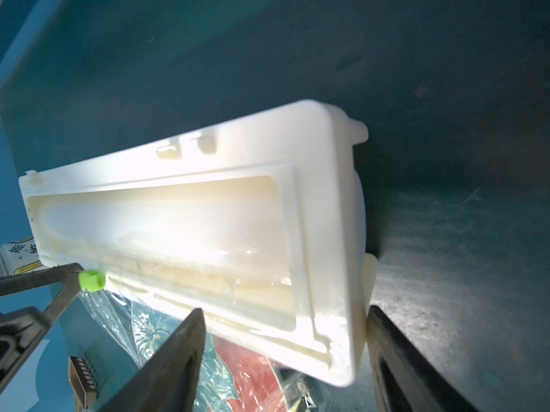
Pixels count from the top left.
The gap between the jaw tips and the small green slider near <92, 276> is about 6.1 in.
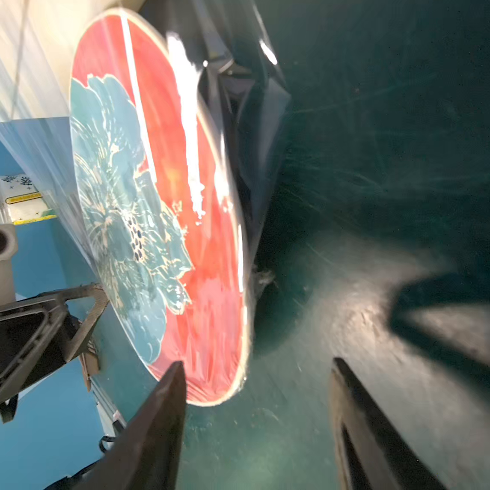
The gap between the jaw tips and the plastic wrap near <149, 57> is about 4.7 in.
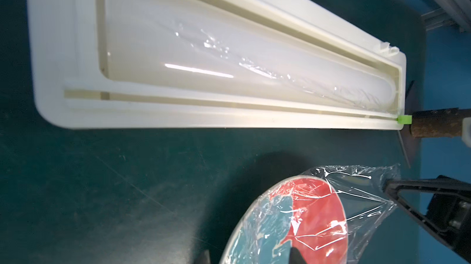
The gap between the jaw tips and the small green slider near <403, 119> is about 9.9 in.
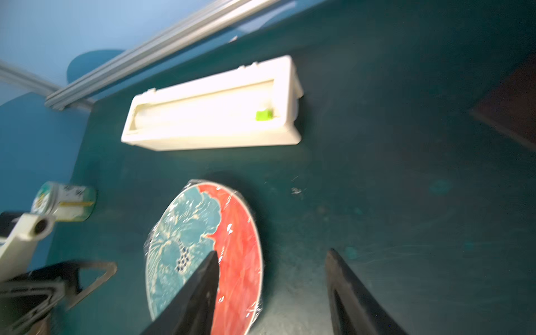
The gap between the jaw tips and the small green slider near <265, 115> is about 6.9 in.
